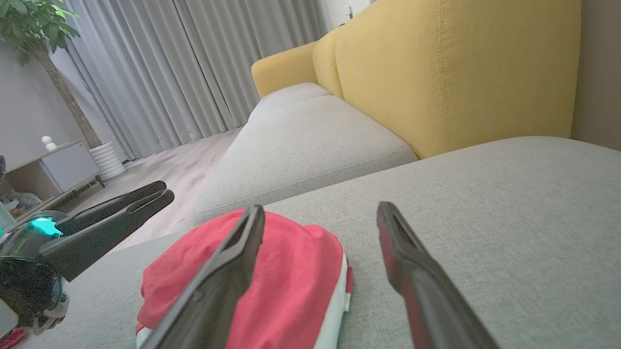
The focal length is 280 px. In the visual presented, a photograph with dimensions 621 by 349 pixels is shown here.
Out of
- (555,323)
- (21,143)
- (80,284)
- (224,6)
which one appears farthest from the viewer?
(224,6)

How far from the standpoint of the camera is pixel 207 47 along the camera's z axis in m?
3.411

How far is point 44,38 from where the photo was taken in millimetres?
2644

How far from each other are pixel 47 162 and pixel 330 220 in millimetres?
2872

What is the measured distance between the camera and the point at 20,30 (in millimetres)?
2391

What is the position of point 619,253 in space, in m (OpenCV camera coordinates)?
(0.239, 0.061, 0.197)

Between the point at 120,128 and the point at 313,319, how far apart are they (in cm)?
428.5

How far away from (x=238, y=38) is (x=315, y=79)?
1.317 meters

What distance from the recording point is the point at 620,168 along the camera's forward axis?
296 mm

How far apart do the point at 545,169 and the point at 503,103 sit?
25.1 centimetres

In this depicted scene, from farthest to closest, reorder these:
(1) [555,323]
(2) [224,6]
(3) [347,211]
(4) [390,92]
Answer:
(2) [224,6]
(4) [390,92]
(3) [347,211]
(1) [555,323]

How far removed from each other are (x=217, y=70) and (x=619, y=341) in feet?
12.690

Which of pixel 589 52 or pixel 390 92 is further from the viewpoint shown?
pixel 390 92

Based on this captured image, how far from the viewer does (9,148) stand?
2.306 m

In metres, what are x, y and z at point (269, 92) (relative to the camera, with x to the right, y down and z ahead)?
(-0.408, -0.817, 2.860)

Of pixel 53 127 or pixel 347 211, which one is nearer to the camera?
pixel 347 211

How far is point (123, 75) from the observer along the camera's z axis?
3.435 meters

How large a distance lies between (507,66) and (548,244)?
412mm

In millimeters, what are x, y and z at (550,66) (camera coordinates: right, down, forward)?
(449, -202, 509)

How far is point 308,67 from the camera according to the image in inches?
106.64

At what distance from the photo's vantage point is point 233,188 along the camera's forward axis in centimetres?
65.8

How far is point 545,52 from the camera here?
1.634 ft

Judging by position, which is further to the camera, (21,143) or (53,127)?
(53,127)
